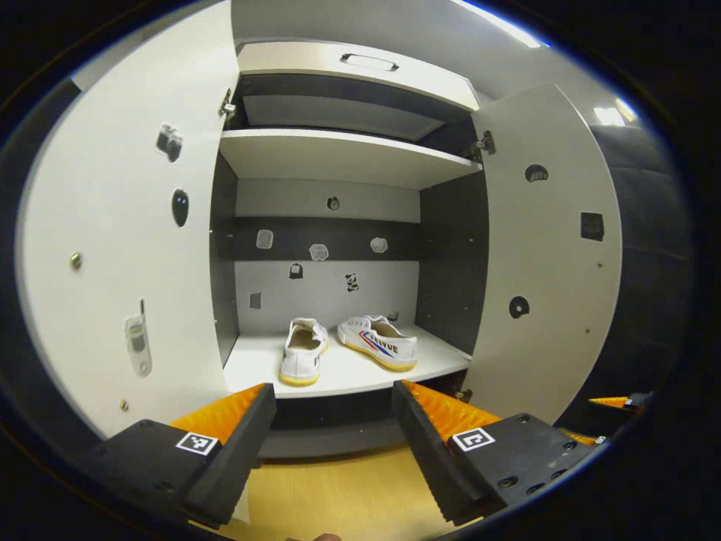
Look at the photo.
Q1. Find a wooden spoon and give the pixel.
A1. I don't see a wooden spoon.

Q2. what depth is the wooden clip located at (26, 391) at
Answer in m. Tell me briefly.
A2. I can't tell, because I don't see any wooden clip.

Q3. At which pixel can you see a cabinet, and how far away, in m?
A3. (345, 158), 0.428 m

